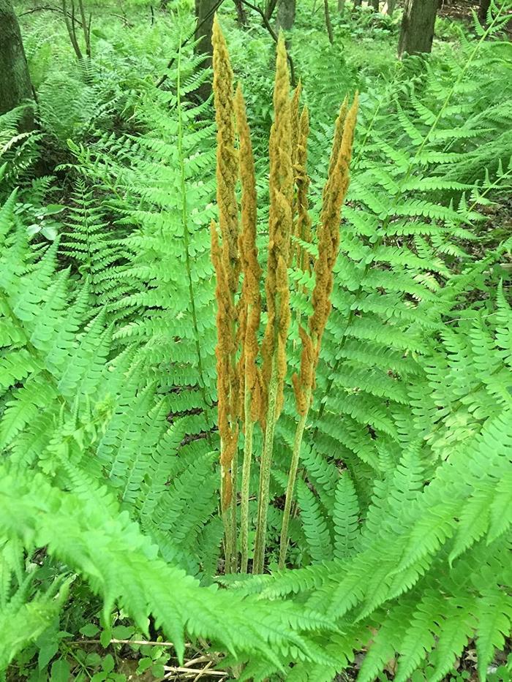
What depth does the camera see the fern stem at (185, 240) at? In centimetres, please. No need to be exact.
108 centimeters
